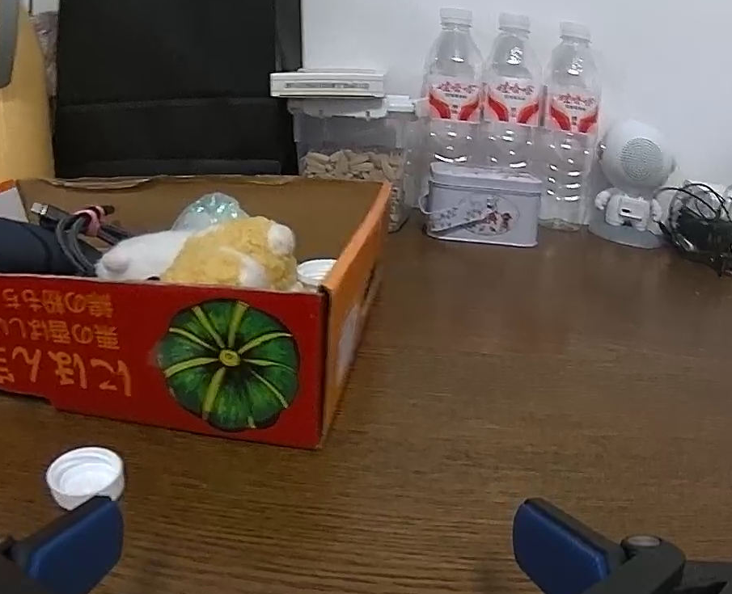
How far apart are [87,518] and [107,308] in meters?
0.14

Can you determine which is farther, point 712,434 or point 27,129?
point 27,129

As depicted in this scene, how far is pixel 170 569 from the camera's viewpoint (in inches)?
6.92

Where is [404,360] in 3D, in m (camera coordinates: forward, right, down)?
(0.324, 0.021, 0.034)

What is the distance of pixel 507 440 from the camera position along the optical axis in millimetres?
258

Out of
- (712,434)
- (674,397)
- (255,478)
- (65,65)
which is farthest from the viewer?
(65,65)

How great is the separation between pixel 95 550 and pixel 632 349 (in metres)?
0.34

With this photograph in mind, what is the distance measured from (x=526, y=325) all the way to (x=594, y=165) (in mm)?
319

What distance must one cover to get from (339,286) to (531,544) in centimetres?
13.2

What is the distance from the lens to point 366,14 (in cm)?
61.8

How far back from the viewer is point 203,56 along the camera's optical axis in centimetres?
54.2

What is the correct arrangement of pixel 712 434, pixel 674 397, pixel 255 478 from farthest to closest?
1. pixel 674 397
2. pixel 712 434
3. pixel 255 478

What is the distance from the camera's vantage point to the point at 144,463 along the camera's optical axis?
0.745 feet

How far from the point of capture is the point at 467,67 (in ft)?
1.96

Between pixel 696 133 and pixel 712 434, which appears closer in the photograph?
pixel 712 434

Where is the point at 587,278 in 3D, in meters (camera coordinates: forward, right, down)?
(0.482, 0.186, -0.018)

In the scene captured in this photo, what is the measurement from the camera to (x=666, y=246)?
60.7 cm

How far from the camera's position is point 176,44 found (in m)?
0.54

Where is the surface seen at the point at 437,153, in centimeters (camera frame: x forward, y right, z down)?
(61.3, 7.6, -15.0)

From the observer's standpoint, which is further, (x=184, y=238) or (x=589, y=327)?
(x=589, y=327)

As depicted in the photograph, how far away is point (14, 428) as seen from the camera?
0.792 feet

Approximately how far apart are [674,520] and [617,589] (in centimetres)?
16.9

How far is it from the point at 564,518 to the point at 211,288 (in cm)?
15.1
